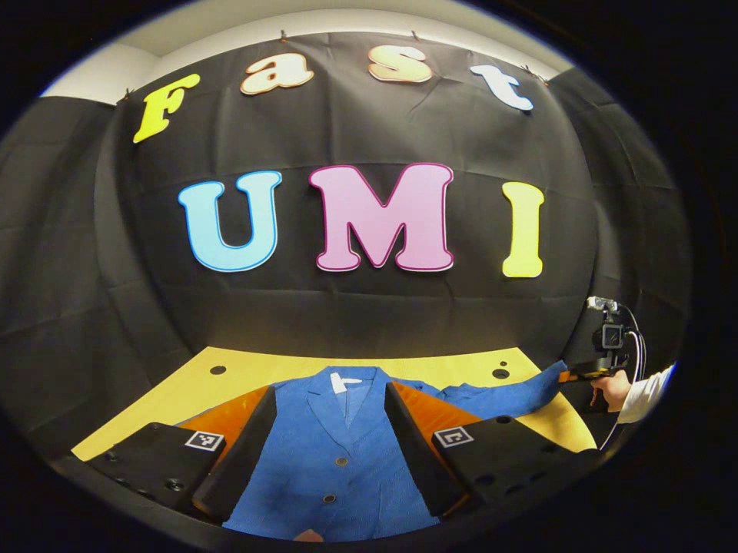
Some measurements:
Operator: What distance separates the yellow table at (264, 367) from the sleeve at (510, 392) (centimetres)? Format: JSON
Robot: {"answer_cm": 74.7}
Operator: Is it the case that the blue buttoned jacket at (334, 469) is closer to the camera than the yellow table at (264, 367)? Format: JSON
Robot: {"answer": true}
Operator: Quick one: depth of the sleeve at (510, 392) (centimetres)? Format: JSON
Robot: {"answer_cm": 53.9}
Operator: Tell me how far into the scene the point at (219, 126) sits, measured from the camera. Use centimetres. Format: JSON
Robot: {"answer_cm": 49.5}
Operator: Work out how far the point at (473, 225) is from the camera's viewpoint. Use centimetres. Format: JSON
Robot: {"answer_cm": 59.7}
